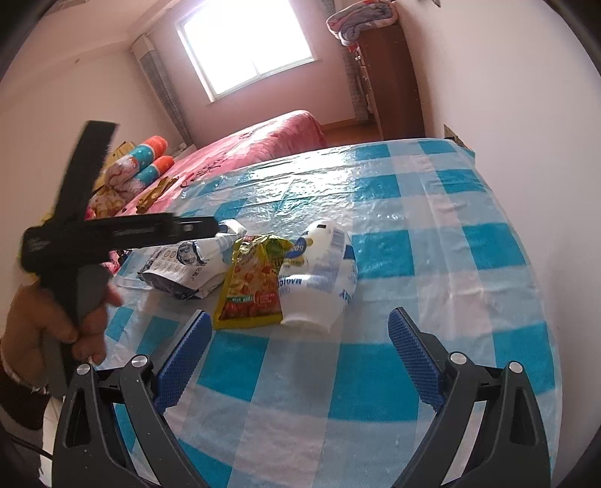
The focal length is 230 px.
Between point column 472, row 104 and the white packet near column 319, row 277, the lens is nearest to the white packet near column 319, row 277.
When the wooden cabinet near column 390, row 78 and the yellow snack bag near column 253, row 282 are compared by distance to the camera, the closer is the yellow snack bag.
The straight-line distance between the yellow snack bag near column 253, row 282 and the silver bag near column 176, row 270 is 11.2 cm.
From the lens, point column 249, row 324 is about 18.5 cm away.
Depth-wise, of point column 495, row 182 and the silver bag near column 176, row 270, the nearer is the silver bag near column 176, row 270.
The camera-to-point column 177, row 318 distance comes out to 22.0 cm.
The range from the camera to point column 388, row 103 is 121.4 cm.
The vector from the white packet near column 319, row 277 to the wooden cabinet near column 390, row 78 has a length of 152.5 cm.
